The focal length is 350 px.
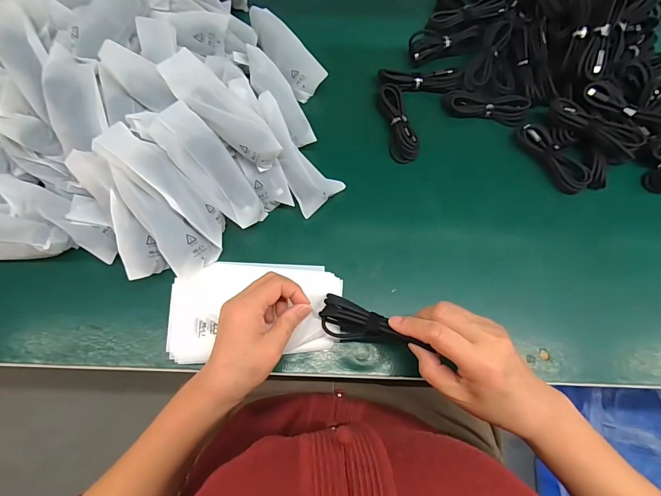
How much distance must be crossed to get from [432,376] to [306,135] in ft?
1.02

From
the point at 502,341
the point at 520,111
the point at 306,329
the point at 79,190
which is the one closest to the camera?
the point at 502,341

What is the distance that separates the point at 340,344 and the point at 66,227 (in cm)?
32.1

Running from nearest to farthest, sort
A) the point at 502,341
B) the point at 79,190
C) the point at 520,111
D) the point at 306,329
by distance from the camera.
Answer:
the point at 502,341, the point at 306,329, the point at 79,190, the point at 520,111

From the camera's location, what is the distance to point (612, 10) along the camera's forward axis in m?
0.45

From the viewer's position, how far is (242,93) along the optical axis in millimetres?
400

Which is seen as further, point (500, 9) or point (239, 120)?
point (500, 9)

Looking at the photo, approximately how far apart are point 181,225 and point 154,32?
23.1 cm

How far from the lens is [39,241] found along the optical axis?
34.4cm

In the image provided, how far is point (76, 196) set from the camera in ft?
1.27

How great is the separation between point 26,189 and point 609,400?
4.914 ft

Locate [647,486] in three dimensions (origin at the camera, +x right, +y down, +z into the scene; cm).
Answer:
(25.4, 19.1, 28.6)

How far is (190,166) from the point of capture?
0.38 meters

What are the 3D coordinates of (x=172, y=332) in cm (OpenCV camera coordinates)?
(-16.2, 8.7, 34.9)

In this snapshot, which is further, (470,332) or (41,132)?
(41,132)

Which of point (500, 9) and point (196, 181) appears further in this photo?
point (500, 9)

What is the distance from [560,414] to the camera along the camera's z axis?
11.29 inches

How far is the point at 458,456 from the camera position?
8.81 inches

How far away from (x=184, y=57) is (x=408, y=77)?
288 millimetres

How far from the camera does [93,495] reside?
0.27m

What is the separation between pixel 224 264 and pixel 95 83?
24.0cm

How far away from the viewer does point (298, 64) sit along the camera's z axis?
1.526 ft

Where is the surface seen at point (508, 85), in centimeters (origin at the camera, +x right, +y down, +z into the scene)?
(24.5, -22.4, 48.4)
